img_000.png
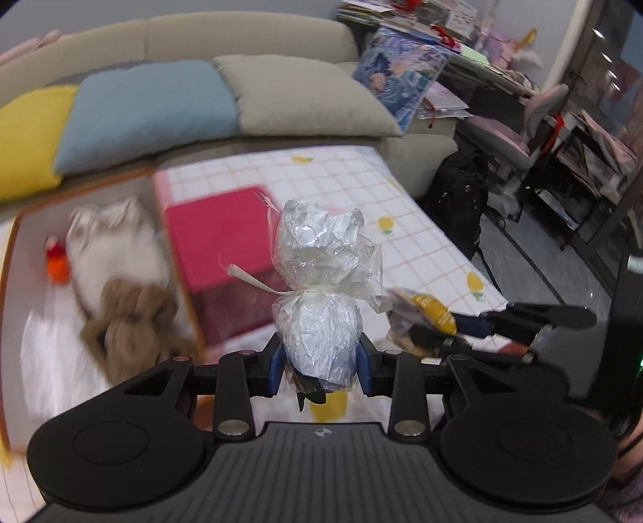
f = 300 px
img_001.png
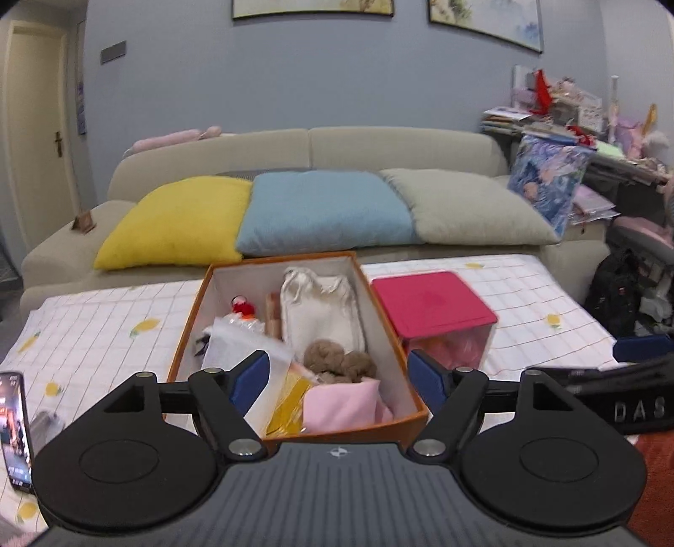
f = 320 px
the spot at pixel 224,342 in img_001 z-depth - 0.305 metres
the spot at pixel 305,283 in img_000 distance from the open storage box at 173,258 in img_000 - 0.167 metres
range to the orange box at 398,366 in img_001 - 0.281 metres
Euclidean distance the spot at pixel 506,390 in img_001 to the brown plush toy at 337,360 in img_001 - 0.268 metres
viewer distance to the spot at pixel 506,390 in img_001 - 0.087 metres
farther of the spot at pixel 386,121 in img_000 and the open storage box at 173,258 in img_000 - the spot at pixel 386,121 in img_000
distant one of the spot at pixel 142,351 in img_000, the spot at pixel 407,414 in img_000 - the spot at pixel 142,351 in img_000
